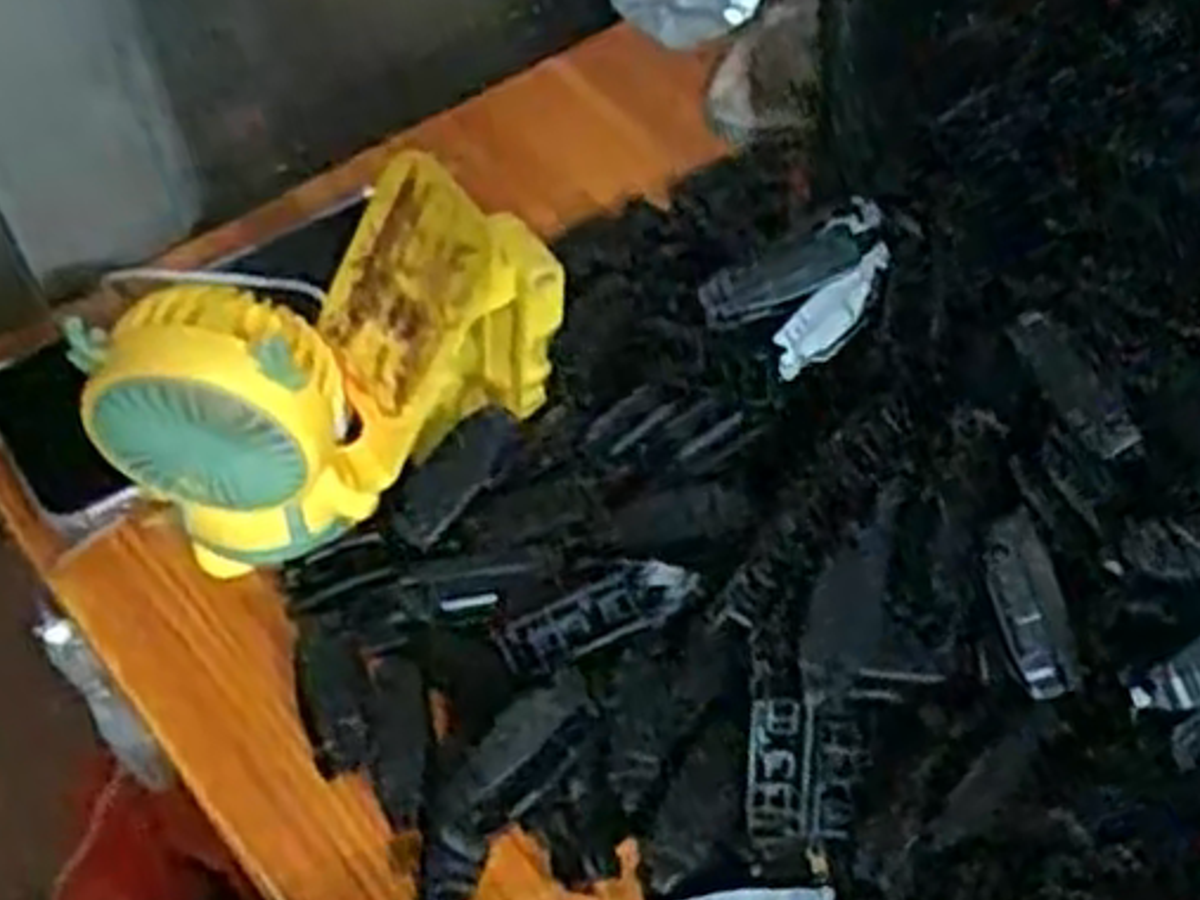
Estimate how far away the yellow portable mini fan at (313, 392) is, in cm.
45.1
